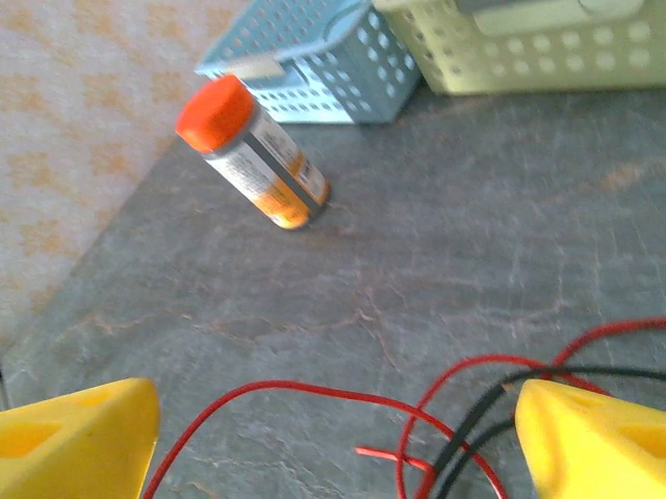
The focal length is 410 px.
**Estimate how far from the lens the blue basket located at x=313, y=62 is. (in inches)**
Close to 11.2 inches.

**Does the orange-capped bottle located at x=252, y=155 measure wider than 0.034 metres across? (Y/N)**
Y

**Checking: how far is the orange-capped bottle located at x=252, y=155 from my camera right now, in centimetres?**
It's 25.9 centimetres away.

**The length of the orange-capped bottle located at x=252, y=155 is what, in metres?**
I make the orange-capped bottle located at x=252, y=155 about 0.116 metres.

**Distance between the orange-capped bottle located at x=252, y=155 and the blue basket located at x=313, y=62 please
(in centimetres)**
Best guess: 8.4 centimetres.

